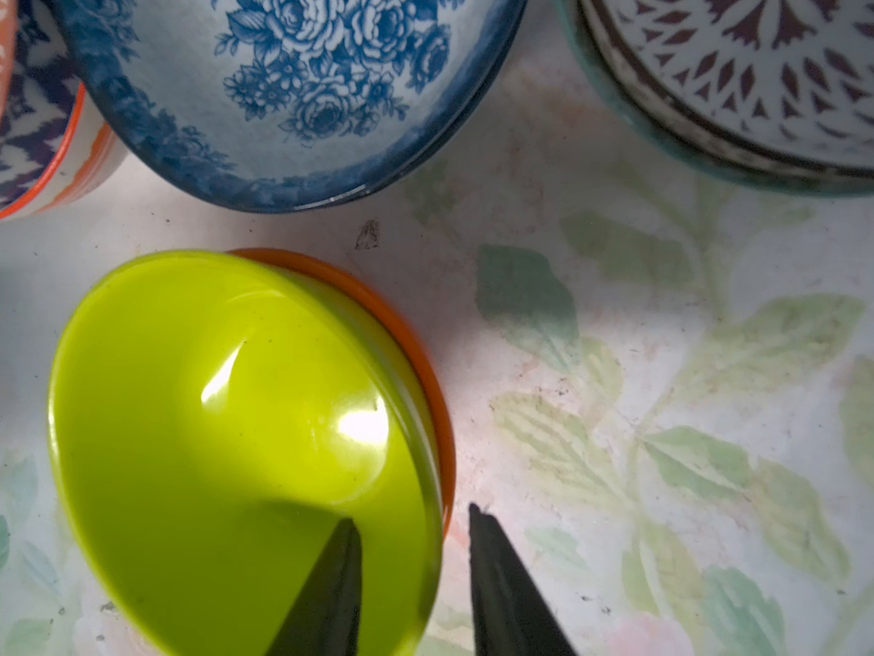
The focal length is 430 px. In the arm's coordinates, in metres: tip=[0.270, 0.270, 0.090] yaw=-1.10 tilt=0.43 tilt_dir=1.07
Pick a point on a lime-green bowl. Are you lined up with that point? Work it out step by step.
Lime-green bowl: at (241, 423)
Spot straight below the gripper: (407, 533)
Gap right in the picture ≈ -0.065 m
Gap up in the picture ≈ 0.005 m
Picture right, in the arm's axes = (cos(yaw), sin(yaw)) = (cos(-1.10), sin(-1.10)) = (0.454, -0.891)
Picture up, in the arm's axes = (-sin(yaw), cos(yaw)) = (0.891, 0.454)
Move = gap right * picture right + gap up * picture up = -0.065 * (0.454, -0.891) + 0.005 * (0.891, 0.454) = (-0.025, 0.060) m
Goal = tip + move = (0.270, 0.270) + (-0.025, 0.060) = (0.245, 0.330) m
Length of the move = sqrt((-0.025)^2 + 0.060^2) = 0.065 m
Lined up (within 0.02 m)? 0.065 >= 0.02, so no
